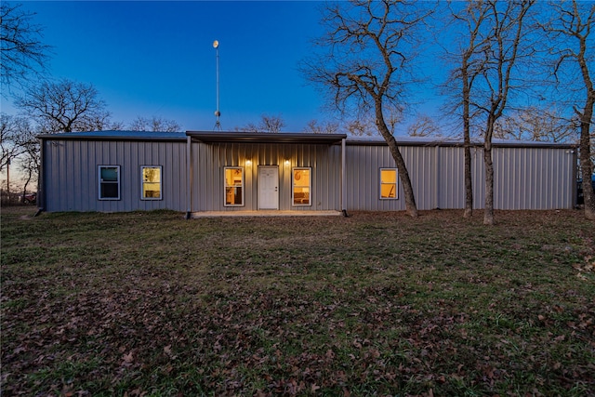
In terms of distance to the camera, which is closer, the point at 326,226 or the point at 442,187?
the point at 326,226

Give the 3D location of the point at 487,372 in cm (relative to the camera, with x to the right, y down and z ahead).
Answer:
(147, 134, 229)

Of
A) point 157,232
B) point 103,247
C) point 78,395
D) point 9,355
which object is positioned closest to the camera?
point 78,395

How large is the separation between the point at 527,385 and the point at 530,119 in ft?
33.3

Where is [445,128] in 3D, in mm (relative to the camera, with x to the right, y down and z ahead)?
(5209, -2449, 10453)

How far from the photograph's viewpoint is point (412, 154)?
43.0 feet

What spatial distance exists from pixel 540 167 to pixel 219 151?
14.5 meters

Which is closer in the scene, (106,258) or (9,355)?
(9,355)

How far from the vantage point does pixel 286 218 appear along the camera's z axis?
11.1 meters

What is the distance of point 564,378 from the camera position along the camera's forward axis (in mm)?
2215

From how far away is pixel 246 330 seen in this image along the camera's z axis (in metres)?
3.00

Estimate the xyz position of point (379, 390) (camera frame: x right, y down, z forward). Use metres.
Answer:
(0.60, 1.39, 2.15)

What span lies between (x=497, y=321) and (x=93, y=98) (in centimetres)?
2967

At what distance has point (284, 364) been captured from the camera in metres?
2.44

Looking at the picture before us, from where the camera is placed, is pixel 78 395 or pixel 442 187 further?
pixel 442 187

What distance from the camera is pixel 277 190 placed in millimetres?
13031

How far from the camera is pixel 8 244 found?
679cm

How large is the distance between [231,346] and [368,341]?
1.26m

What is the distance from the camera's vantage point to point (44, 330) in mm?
3023

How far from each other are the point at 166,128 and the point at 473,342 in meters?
31.1

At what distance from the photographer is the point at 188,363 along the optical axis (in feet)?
8.07

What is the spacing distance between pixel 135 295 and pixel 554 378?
4.39 m

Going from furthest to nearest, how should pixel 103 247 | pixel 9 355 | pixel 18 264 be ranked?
pixel 103 247 → pixel 18 264 → pixel 9 355
